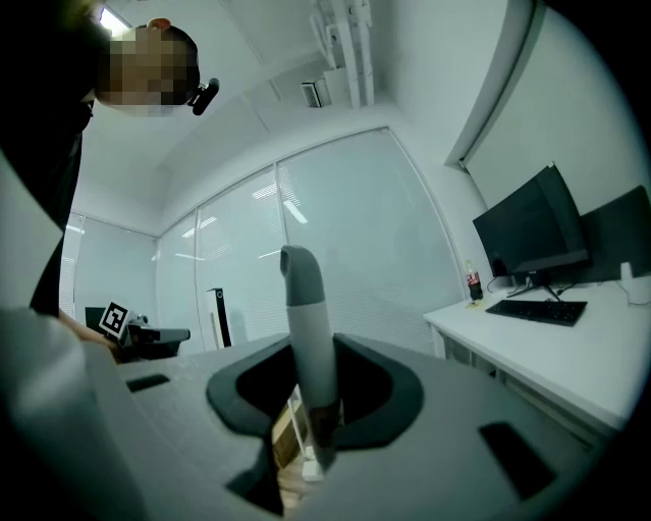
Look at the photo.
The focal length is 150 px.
Question: So how much further back is the surface at (337, 317) than the surface at (304, 306), then in m? Round it.
Answer: 0.94

Question: How far off is the surface at (386, 160) from whoever took this picture in m? Round it.
Answer: 1.08

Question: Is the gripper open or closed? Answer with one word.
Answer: Open

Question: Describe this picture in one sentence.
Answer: A fisheye view from a gripper shows an upright grey and white object between its dark-padded jaws, with a person leaning in at the upper left, frosted glass panels behind, and a desk with monitors, a keyboard and a bottle on the right.

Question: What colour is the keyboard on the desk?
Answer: The keyboard is black.

Question: Can you tell me whether the surface at (453, 320) or the surface at (192, 304) is closer to the camera?
Answer: surface at (453, 320)

Question: How much extra depth does the surface at (334, 199) have over the point at pixel (306, 335) in m? Round it.
Answer: 1.05

